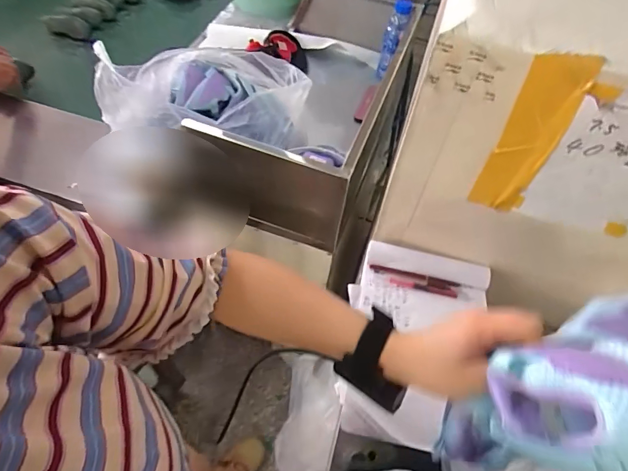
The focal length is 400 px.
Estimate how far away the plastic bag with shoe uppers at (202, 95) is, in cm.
79.8
